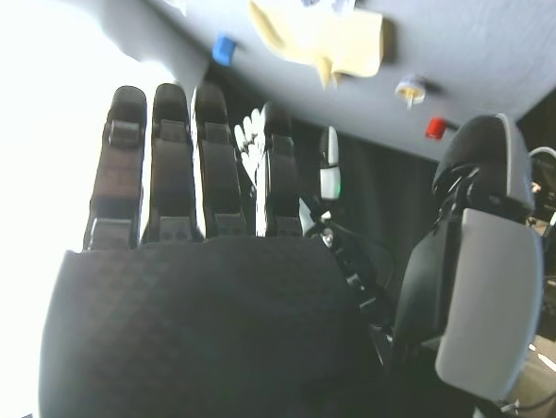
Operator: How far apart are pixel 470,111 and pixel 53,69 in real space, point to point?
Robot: around 61.2 cm
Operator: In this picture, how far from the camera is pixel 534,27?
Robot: around 26.0 cm
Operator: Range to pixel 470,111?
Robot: around 44.6 cm
